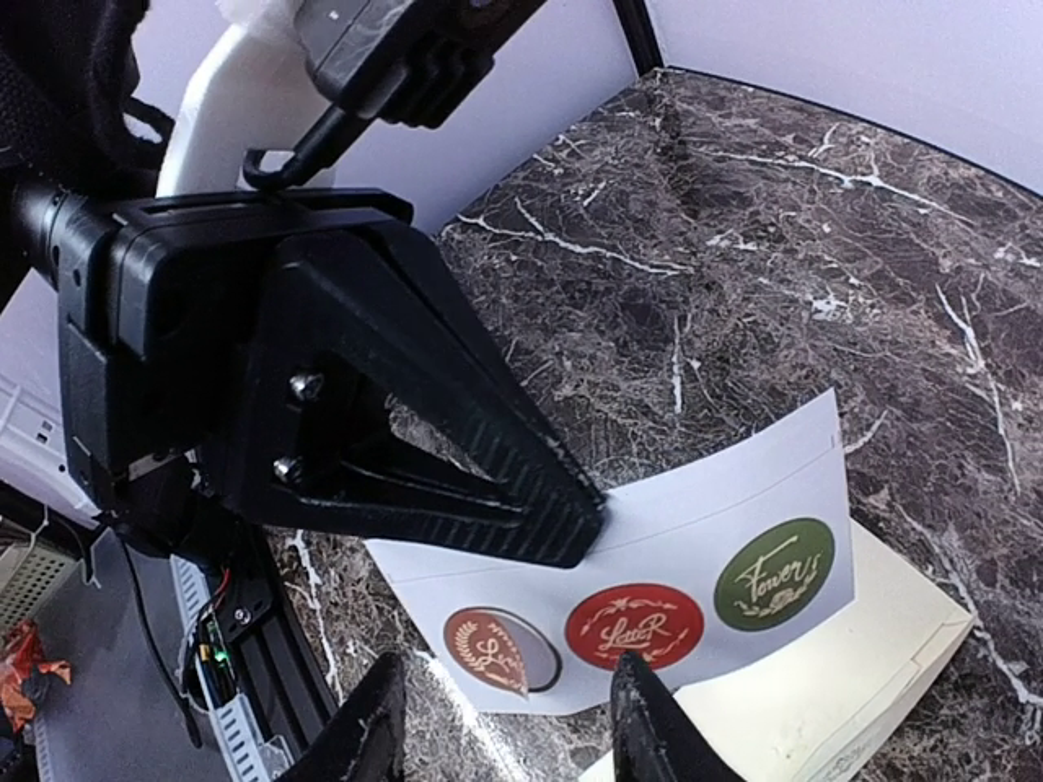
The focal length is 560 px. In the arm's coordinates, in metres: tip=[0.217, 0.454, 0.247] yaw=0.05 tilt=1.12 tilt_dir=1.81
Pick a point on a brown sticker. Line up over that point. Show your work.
Brown sticker: pixel (502, 649)
Spot straight below the gripper: (574, 694)
Offset right in the image ≈ -0.015 m
Offset up in the image ≈ 0.012 m
Image right, in the arm's axes = (cos(yaw), sin(yaw)) = (cos(0.05), sin(0.05)) = (0.999, 0.050)
Image up, in the arm's axes = (-sin(yaw), cos(yaw)) = (-0.050, 0.999)
Move = offset right × image right + offset up × image up = -0.015 × (0.999, 0.050) + 0.012 × (-0.050, 0.999) = (-0.016, 0.011) m
New position = tip + move = (0.217, 0.454) + (-0.016, 0.011) = (0.201, 0.465) m
Distance to move = √((-0.016)² + 0.011²) = 0.019 m
Lined up before moving (within 0.02 m)? 0.019 < 0.02, so yes
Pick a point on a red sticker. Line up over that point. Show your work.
Red sticker: pixel (636, 626)
Spot straight below the gripper: (574, 694)
Offset right in the image ≈ 0.020 m
Offset up in the image ≈ 0.013 m
Image right, in the arm's axes = (cos(yaw), sin(yaw)) = (cos(0.05), sin(0.05)) = (0.999, 0.050)
Image up, in the arm's axes = (-sin(yaw), cos(yaw)) = (-0.050, 0.999)
Move = offset right × image right + offset up × image up = 0.020 × (0.999, 0.050) + 0.013 × (-0.050, 0.999) = (0.019, 0.014) m
New position = tip + move = (0.217, 0.454) + (0.019, 0.014) = (0.236, 0.468) m
Distance to move = √(0.019² + 0.014²) = 0.024 m
Lined up before moving (within 0.02 m)? 0.024 ≥ 0.02, so no
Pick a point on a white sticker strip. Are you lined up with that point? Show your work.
White sticker strip: pixel (685, 554)
Spot straight below the gripper: (574, 694)
Offset right in the image ≈ 0.033 m
Offset up in the image ≈ 0.023 m
Image right, in the arm's axes = (cos(yaw), sin(yaw)) = (cos(0.05), sin(0.05)) = (0.999, 0.050)
Image up, in the arm's axes = (-sin(yaw), cos(yaw)) = (-0.050, 0.999)
Move = offset right × image right + offset up × image up = 0.033 × (0.999, 0.050) + 0.023 × (-0.050, 0.999) = (0.032, 0.025) m
New position = tip + move = (0.217, 0.454) + (0.032, 0.025) = (0.249, 0.479) m
Distance to move = √(0.032² + 0.025²) = 0.041 m
Lined up (within 0.02 m)? 0.041 ≥ 0.02, so no
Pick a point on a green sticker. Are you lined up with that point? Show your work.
Green sticker: pixel (773, 574)
Spot straight below the gripper: (574, 694)
Offset right in the image ≈ 0.052 m
Offset up in the image ≈ 0.018 m
Image right, in the arm's axes = (cos(yaw), sin(yaw)) = (cos(0.05), sin(0.05)) = (0.999, 0.050)
Image up, in the arm's axes = (-sin(yaw), cos(yaw)) = (-0.050, 0.999)
Move = offset right × image right + offset up × image up = 0.052 × (0.999, 0.050) + 0.018 × (-0.050, 0.999) = (0.051, 0.021) m
New position = tip + move = (0.217, 0.454) + (0.051, 0.021) = (0.268, 0.475) m
Distance to move = √(0.051² + 0.021²) = 0.055 m
Lined up (within 0.02 m)? 0.055 ≥ 0.02, so no
